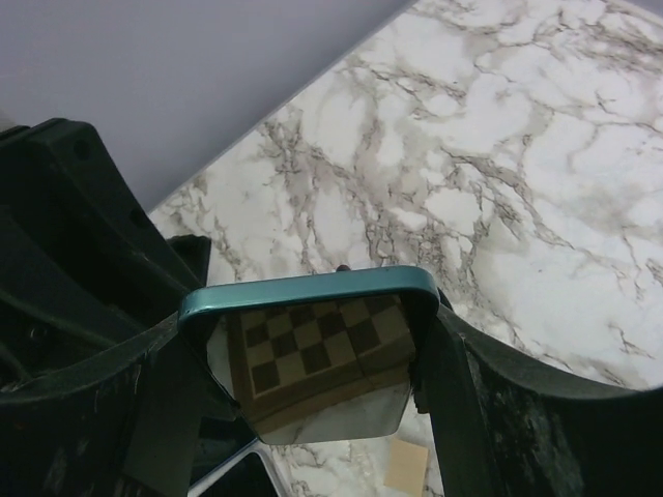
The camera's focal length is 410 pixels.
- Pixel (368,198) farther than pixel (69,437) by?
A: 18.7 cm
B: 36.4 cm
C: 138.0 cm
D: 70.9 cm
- B
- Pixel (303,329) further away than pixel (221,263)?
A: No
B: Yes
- A
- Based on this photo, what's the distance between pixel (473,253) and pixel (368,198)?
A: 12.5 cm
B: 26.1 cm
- A
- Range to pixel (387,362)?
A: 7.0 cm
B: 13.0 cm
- B
